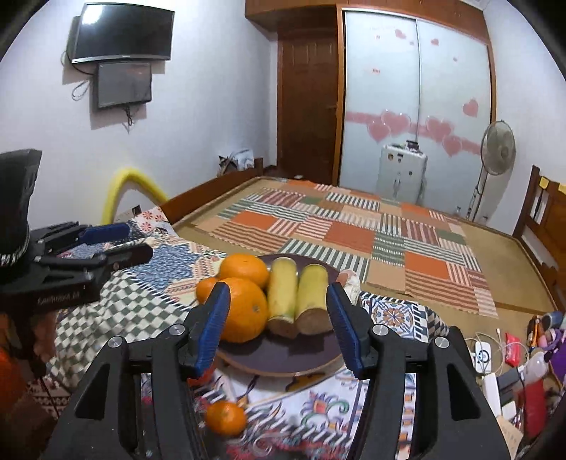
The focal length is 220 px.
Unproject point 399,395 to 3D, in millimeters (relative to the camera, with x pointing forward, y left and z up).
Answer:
(43, -35, -46)

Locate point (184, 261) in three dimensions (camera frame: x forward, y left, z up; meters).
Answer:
(0.359, 0.162, -0.046)

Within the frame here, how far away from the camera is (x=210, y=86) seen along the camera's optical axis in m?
1.524

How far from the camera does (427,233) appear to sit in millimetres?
816

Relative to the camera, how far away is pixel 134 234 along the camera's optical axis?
25.00 inches

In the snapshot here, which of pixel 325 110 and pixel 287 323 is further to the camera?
pixel 325 110

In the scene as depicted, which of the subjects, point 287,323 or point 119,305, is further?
point 119,305

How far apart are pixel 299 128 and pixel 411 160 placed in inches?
63.78

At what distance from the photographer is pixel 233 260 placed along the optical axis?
0.262 m

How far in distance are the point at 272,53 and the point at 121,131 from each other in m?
2.285

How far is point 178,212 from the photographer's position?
2.844ft

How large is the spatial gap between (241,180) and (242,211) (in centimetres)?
37.5

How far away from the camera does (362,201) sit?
110.5cm

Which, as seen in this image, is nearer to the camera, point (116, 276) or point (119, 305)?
point (119, 305)

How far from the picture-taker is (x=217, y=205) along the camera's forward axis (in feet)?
3.400

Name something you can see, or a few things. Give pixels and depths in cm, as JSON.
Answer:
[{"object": "green checked cloth", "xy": [117, 311], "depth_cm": 23.8}, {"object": "loose small orange", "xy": [226, 418], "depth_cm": 12.4}, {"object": "dark plate", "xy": [283, 357], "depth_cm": 19.5}]

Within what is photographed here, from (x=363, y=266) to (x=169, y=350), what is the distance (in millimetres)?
653

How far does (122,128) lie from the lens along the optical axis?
3.196 ft
